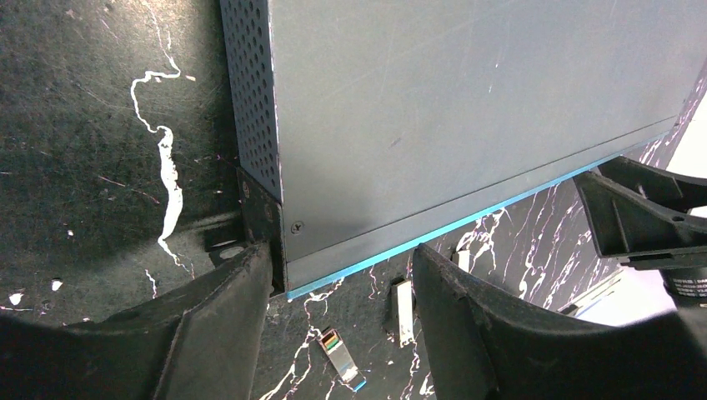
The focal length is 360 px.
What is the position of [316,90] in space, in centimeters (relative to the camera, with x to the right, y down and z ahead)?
(-1.1, -3.9, 12.4)

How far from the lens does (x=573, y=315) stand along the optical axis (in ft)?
2.033

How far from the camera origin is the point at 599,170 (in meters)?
0.371

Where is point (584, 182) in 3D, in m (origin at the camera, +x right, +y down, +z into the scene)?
(0.219, -0.020, 0.329)

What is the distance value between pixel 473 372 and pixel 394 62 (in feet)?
0.358

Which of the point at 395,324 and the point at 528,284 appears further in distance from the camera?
the point at 528,284

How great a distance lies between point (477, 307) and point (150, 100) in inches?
5.00

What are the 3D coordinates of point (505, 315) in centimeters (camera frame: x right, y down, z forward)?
(3.2, 2.3, 7.3)

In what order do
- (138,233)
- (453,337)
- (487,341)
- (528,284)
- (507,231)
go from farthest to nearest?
1. (528,284)
2. (507,231)
3. (138,233)
4. (453,337)
5. (487,341)

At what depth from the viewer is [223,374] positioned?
0.089 metres

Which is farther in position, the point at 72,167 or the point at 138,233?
the point at 138,233

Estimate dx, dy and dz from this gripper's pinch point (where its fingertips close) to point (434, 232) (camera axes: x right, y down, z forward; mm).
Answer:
(51, -1, 51)

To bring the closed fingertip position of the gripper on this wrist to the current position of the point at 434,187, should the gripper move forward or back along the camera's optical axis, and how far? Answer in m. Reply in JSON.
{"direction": "forward", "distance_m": 0.034}

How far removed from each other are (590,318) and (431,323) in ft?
2.637

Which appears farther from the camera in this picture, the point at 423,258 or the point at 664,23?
the point at 664,23

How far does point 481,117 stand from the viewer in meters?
0.181

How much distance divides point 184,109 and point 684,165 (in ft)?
2.547

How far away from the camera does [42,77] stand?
110mm

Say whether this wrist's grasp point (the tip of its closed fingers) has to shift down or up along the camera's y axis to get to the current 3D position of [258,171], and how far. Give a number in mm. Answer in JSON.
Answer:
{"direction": "up", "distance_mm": 31}

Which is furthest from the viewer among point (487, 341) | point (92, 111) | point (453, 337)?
point (92, 111)

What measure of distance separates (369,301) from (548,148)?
0.159 metres

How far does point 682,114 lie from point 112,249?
71.8cm

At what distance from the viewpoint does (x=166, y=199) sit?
0.147 m

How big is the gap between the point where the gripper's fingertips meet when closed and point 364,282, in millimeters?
106

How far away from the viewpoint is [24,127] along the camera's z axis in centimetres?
11.2

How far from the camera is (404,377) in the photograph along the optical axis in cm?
34.8

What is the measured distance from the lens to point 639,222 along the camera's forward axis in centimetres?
30.5
